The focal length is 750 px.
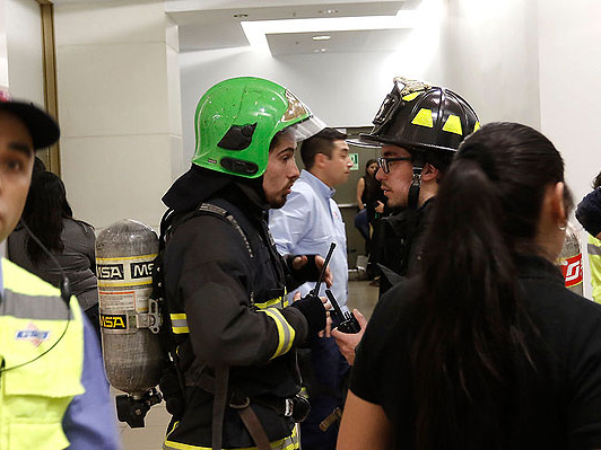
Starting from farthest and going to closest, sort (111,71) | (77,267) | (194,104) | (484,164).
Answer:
(194,104) > (111,71) > (77,267) > (484,164)

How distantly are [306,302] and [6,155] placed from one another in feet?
3.95

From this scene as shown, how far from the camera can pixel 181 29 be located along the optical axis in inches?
411

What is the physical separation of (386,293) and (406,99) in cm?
129

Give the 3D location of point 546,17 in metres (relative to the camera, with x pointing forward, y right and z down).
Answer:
(5.52, 1.80, -1.52)

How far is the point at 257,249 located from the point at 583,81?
162 inches

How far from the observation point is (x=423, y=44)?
37.8ft

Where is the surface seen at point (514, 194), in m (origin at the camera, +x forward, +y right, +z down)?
(1.30, 0.37, -0.05)

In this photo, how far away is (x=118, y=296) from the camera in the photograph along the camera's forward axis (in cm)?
221

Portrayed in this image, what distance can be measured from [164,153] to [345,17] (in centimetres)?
326

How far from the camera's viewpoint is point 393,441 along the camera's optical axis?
4.46 ft

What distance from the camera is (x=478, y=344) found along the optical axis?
1.21m

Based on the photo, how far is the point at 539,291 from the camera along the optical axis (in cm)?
125

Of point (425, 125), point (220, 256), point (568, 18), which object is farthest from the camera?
point (568, 18)

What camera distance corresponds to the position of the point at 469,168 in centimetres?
128

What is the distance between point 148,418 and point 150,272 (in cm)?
331

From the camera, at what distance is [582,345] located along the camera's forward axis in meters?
1.20

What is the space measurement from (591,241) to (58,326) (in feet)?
14.3

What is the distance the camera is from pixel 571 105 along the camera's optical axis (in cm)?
550

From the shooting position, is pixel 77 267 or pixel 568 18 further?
pixel 568 18

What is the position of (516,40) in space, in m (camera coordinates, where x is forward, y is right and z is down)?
(6.15, 1.76, -1.51)

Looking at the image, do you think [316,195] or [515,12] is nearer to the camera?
[316,195]

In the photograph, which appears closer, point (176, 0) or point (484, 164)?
point (484, 164)
